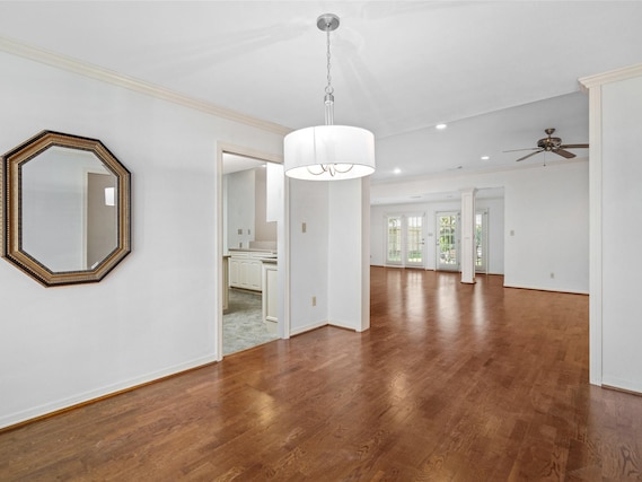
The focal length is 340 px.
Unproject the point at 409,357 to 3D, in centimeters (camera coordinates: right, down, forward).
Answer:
(87, 115, 335)

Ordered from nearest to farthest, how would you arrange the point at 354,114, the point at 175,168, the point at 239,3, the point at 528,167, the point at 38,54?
1. the point at 239,3
2. the point at 38,54
3. the point at 175,168
4. the point at 354,114
5. the point at 528,167

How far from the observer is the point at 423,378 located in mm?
2865

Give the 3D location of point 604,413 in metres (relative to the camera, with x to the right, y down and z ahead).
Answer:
(1.92, 1.17, 2.31)

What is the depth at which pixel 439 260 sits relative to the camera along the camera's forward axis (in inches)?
434

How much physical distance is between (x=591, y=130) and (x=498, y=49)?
46.7 inches

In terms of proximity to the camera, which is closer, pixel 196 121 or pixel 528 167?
pixel 196 121

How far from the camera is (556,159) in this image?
21.5 ft

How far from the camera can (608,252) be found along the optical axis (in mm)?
2714

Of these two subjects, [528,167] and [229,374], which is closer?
[229,374]

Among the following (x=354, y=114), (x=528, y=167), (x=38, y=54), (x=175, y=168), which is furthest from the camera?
(x=528, y=167)

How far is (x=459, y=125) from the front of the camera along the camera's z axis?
4400mm

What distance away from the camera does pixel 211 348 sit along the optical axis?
10.5 feet

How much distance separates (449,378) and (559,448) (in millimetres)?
968

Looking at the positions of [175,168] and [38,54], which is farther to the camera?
[175,168]

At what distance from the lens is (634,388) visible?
8.56 ft

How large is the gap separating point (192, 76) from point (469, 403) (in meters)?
3.23

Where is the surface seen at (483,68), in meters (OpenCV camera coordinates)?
(1.23, -1.31, 2.58)

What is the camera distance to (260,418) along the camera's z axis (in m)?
2.24

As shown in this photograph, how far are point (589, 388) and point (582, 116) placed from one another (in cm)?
317

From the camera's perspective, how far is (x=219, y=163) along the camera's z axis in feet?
10.6

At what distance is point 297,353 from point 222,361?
0.74 meters

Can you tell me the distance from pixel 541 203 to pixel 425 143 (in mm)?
3379
